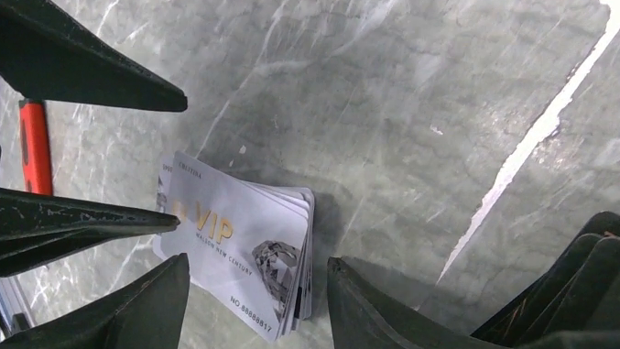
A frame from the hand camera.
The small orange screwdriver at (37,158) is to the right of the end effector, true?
Nope

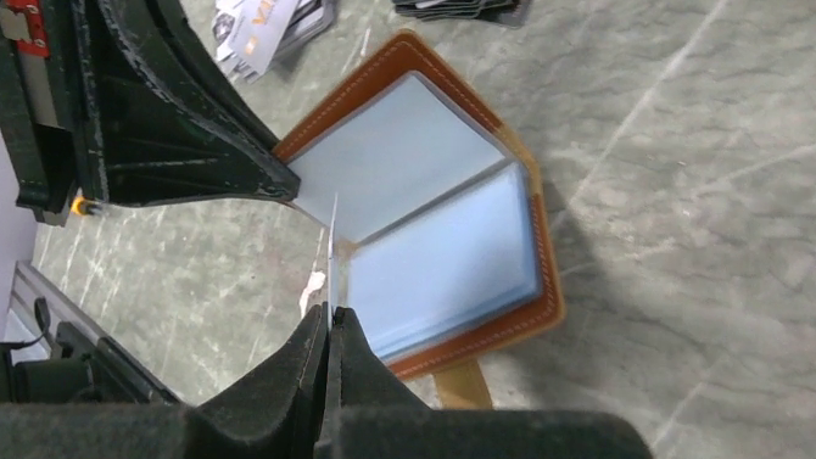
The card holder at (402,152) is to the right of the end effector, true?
Yep

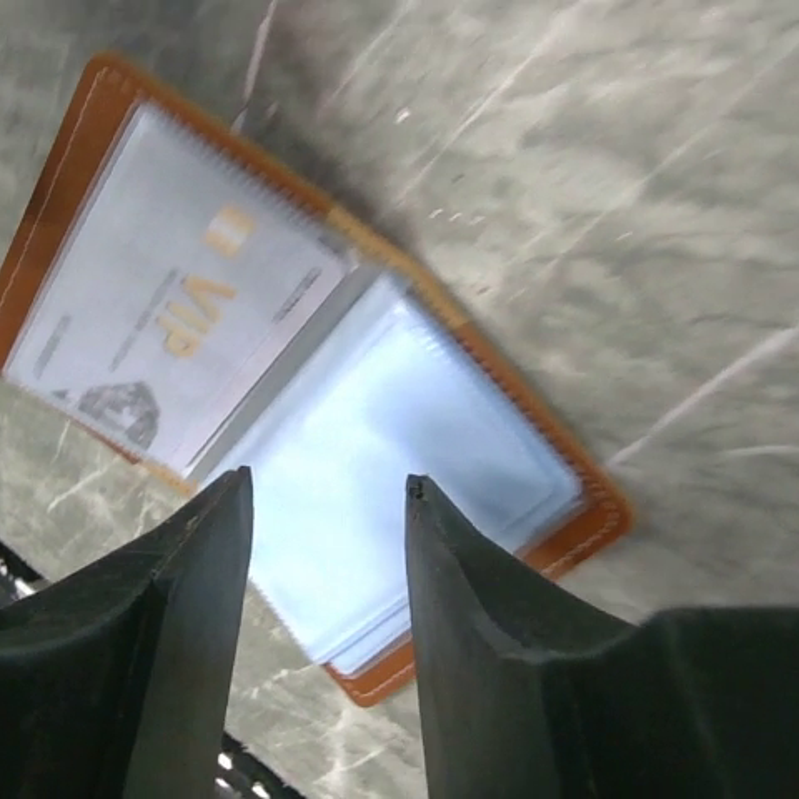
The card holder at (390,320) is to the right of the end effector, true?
Yep

